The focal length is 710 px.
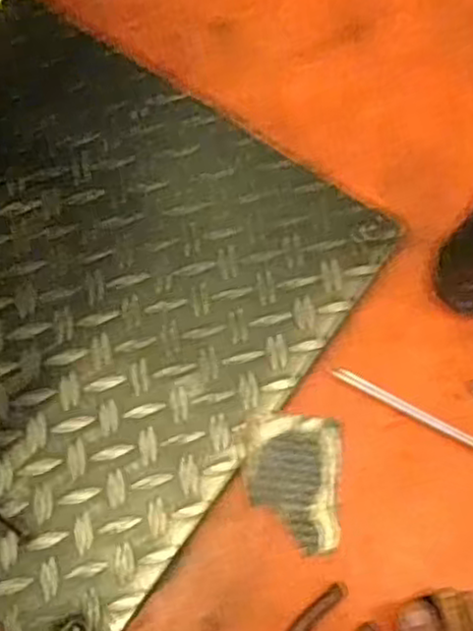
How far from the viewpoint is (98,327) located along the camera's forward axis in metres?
0.630

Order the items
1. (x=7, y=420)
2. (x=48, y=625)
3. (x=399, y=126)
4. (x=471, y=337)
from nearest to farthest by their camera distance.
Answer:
(x=48, y=625) < (x=7, y=420) < (x=471, y=337) < (x=399, y=126)

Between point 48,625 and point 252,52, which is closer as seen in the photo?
point 48,625

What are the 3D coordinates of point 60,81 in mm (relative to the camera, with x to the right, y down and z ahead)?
(-175, -227, 733)

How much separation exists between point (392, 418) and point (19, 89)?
0.475m

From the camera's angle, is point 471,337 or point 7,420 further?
point 471,337

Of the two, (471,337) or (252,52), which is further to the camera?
(252,52)

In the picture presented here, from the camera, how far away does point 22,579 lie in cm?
53.4

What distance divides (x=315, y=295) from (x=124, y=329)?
0.578 feet

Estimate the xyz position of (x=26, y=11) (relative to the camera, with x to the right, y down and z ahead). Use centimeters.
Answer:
(-21.3, -30.0, 75.4)

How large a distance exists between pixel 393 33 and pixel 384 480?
46.7cm

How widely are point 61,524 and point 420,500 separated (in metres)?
0.300

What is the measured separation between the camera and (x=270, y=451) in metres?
0.600

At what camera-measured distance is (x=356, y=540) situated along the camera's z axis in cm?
57.3

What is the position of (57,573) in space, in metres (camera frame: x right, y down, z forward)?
(-0.145, 0.208, 0.541)

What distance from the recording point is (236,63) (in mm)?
767

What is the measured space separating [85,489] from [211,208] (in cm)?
29.0

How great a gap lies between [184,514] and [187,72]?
0.447 meters

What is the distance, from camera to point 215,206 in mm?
692

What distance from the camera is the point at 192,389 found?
61.5cm

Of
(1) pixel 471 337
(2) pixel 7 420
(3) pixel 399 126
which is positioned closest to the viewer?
(2) pixel 7 420

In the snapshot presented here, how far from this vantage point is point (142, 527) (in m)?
0.562

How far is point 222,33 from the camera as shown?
2.570 feet
